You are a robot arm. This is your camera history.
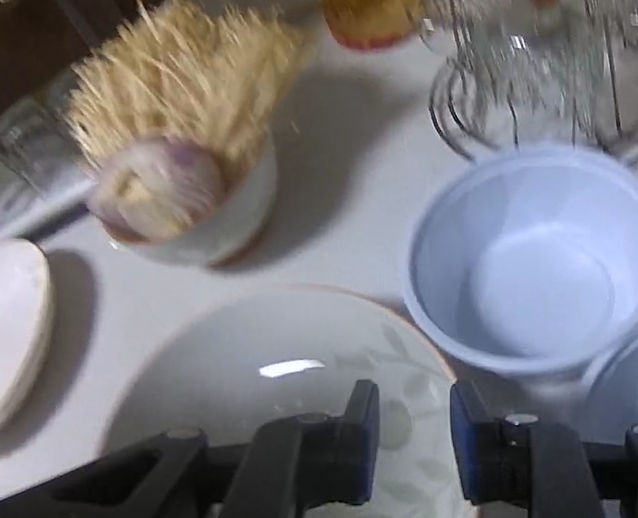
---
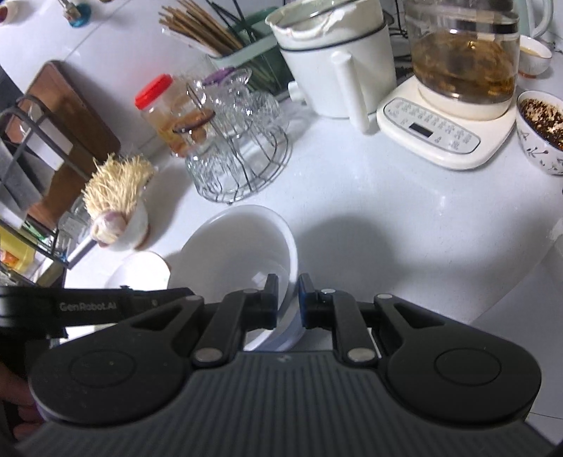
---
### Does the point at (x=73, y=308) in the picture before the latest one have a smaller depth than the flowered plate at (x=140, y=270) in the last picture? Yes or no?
No.

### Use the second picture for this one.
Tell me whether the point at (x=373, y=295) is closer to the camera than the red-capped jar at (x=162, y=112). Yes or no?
Yes.

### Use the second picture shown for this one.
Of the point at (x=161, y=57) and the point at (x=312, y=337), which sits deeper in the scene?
The point at (x=161, y=57).

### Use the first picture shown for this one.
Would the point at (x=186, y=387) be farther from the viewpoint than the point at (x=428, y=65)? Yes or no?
No.

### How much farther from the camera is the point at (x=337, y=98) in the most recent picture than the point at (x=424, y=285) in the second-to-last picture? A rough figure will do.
9 centimeters.

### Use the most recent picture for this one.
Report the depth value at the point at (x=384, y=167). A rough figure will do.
31 centimeters.

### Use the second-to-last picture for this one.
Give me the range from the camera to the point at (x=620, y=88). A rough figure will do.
31 centimeters.

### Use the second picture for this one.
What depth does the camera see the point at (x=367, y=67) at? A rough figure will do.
30 centimeters.

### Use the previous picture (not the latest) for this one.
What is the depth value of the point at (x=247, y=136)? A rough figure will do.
32 centimeters.

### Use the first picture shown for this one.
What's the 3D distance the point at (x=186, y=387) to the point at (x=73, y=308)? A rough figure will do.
17 centimeters.

